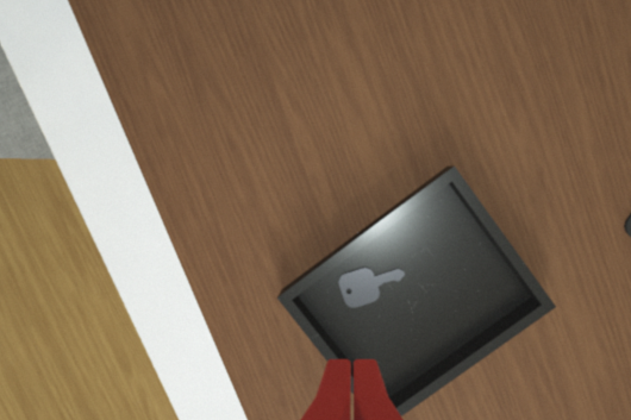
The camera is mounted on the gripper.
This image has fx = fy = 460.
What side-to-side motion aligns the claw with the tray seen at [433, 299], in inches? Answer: 2.3 inches right
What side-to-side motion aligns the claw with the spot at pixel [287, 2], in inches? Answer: 1.7 inches left
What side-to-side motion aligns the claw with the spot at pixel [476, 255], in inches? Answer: 3.5 inches right
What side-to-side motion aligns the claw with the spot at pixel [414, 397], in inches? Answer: 1.7 inches right
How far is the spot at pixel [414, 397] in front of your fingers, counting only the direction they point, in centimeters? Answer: 16.7 centimeters
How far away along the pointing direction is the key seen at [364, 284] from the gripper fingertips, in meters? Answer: 0.182 meters
